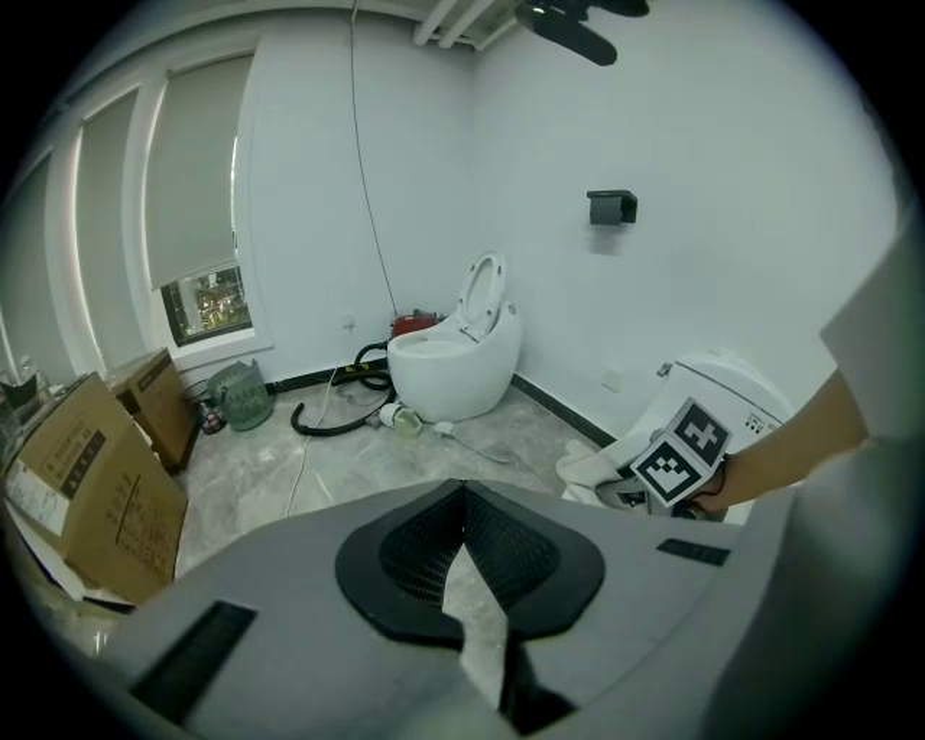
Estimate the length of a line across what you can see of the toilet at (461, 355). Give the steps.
Real size ~ 69.8 cm
Endpoints: (408, 406), (514, 306)
Size in the image = sqrt((514 - 408)**2 + (406 - 306)**2) = 146 px
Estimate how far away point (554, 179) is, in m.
0.837
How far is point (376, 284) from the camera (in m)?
1.402
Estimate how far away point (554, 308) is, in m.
1.084
